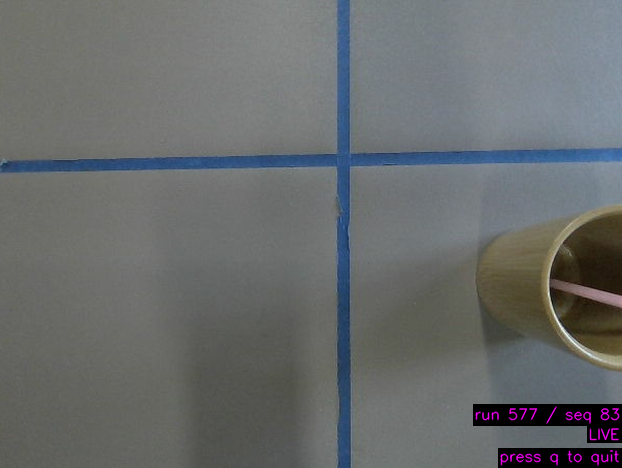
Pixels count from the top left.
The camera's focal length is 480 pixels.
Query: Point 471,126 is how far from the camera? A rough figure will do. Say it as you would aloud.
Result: Thirty-seven centimetres.
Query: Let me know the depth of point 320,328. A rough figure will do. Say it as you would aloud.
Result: Thirty-seven centimetres.
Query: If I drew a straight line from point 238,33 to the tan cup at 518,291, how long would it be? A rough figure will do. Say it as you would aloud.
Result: Twenty-nine centimetres.
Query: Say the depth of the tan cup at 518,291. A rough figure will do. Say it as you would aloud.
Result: Twenty-eight centimetres.
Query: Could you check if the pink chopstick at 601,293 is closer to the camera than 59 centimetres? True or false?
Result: True.
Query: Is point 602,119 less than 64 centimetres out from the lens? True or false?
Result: True.
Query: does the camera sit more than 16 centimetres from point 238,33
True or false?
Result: True.
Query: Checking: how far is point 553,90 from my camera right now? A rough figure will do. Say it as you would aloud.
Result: Thirty-seven centimetres.
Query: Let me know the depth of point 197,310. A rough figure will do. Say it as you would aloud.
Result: Thirty-eight centimetres.
